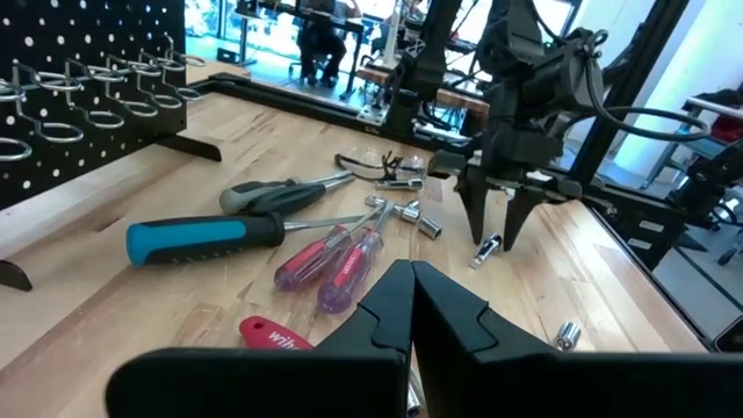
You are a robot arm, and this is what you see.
How far in front of the tool tip does the handle at x=179, y=239 sit along the tool axis, ignoring sideways offset?
Answer: It's 17.0 centimetres.
How far in front of the tool tip does the red-handled screwdriver at x=350, y=272 sit along the tool axis, ignoring sideways offset?
Answer: It's 19.7 centimetres.
How far in front of the tool tip does the peg board at x=52, y=29 sit along the tool axis, ignoring sideways offset?
Answer: It's 21.2 centimetres.
Is it a move to the right to line the TCP up with the handle at x=179, y=239? Return a boolean.
Answer: false
What lateral correction lines the TCP up with the peg board at x=52, y=29?
Answer: It comes to 25.2 centimetres to the left.
which way to nudge the arm for the red-handled screwdriver at x=350, y=272, left or right
Answer: That's left.
From the end effector's own viewpoint, up or down to point at the peg board at x=52, y=29?
Answer: Camera frame says up.
